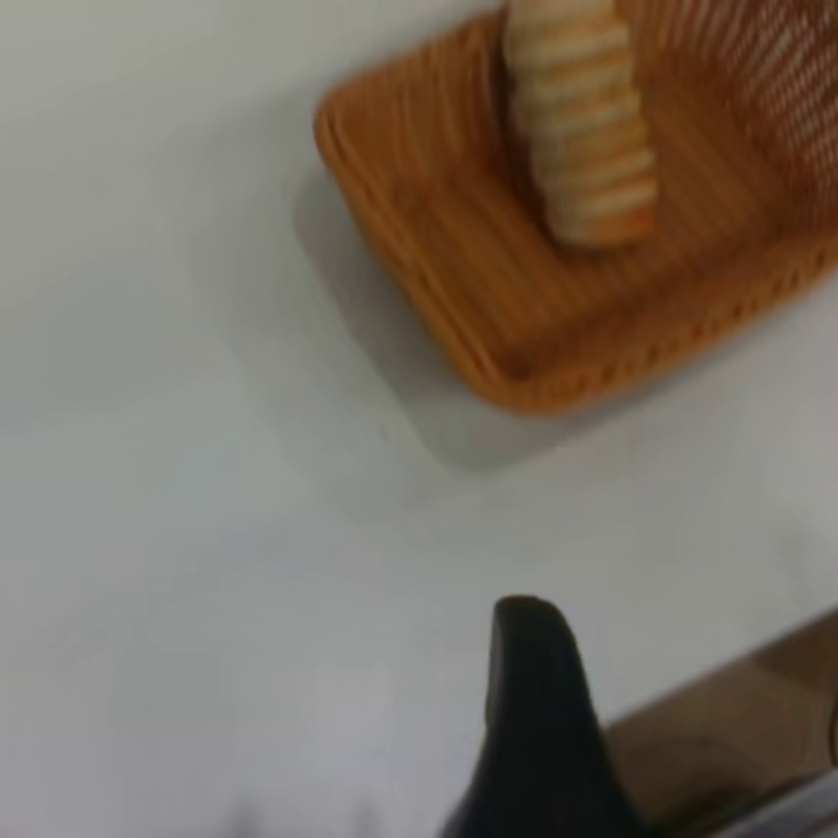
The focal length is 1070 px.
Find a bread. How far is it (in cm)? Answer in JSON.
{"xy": [566, 48], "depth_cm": 51.6}
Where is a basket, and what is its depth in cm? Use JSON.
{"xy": [763, 91], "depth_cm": 60.1}
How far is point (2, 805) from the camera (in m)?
0.486
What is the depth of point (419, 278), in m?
0.491
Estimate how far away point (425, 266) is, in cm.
49.5
